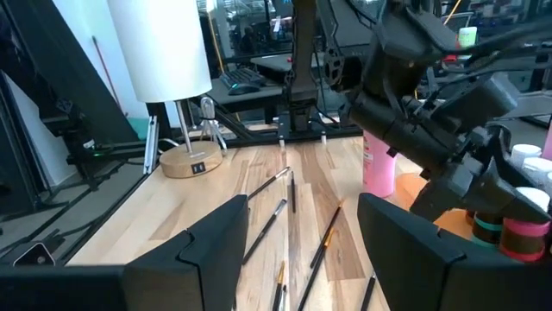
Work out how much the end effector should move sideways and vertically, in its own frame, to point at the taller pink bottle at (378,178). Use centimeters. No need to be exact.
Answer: The gripper should go 14 cm to the right and 14 cm down.
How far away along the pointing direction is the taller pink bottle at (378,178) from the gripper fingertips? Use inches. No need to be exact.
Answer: Estimated 12 in.
